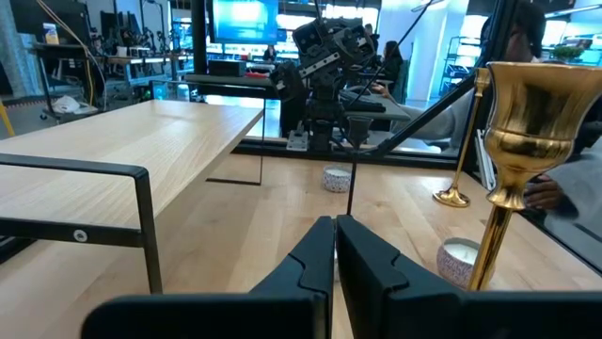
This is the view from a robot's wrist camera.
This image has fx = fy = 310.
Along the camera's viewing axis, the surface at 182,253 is 0.380 m out.
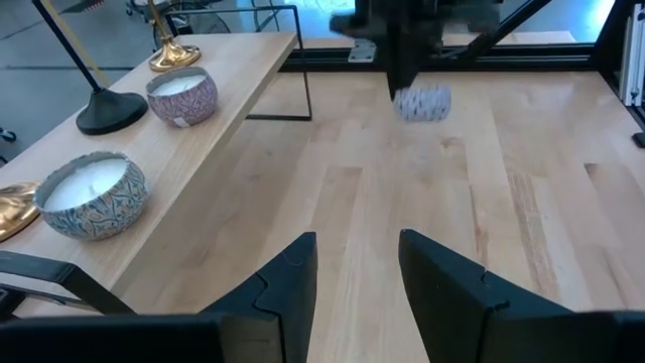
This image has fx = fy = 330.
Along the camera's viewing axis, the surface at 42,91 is 2.834 m out.
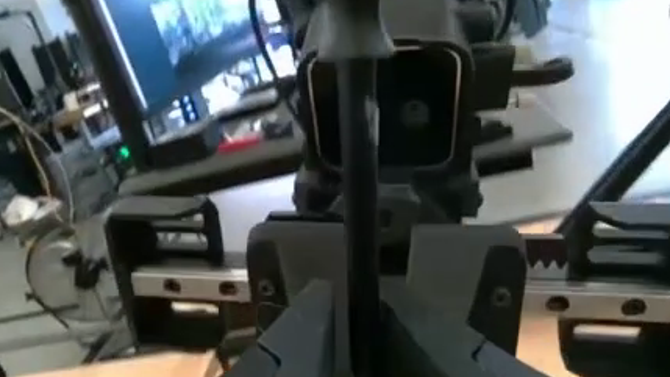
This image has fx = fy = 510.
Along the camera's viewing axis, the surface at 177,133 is 0.937 m out.
